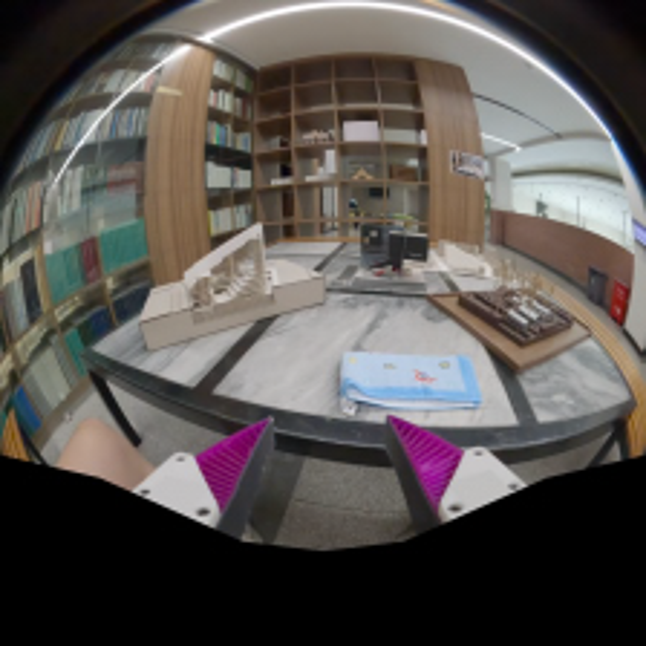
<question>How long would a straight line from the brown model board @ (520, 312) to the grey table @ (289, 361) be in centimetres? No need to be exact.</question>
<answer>66</answer>
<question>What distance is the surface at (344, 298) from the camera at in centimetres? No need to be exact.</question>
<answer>81</answer>
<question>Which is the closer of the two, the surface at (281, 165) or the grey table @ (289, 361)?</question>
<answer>grey table @ (289, 361)</answer>
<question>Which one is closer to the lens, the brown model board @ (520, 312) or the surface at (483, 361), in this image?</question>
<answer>surface at (483, 361)</answer>
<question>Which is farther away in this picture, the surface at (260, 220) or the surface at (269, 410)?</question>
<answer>surface at (260, 220)</answer>
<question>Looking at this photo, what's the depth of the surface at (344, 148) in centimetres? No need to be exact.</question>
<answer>265</answer>
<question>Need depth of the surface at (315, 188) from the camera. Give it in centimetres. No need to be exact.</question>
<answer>321</answer>
